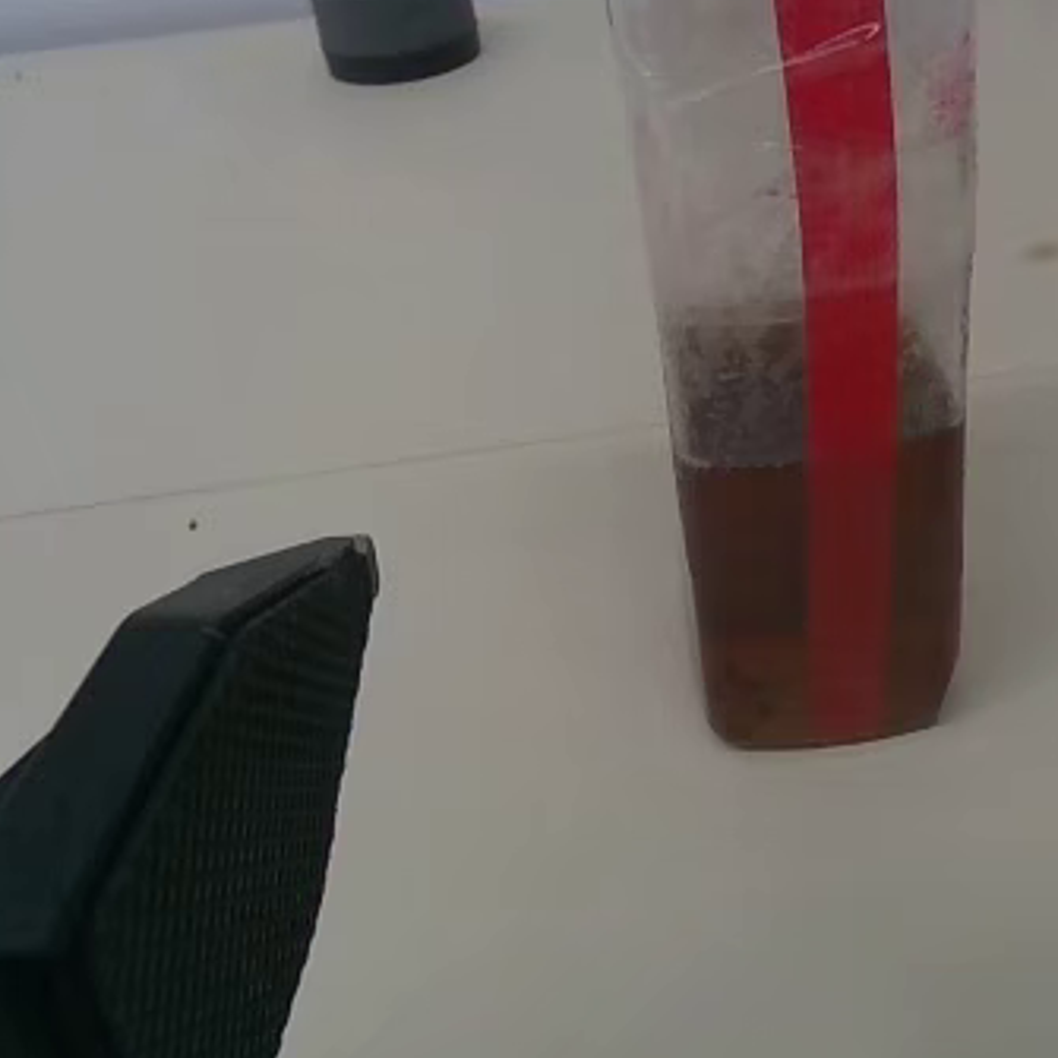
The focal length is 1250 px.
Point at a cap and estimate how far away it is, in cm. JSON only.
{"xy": [396, 14], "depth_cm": 49.0}
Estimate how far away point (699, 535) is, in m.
0.184
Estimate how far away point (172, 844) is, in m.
0.065
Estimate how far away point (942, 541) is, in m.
0.185
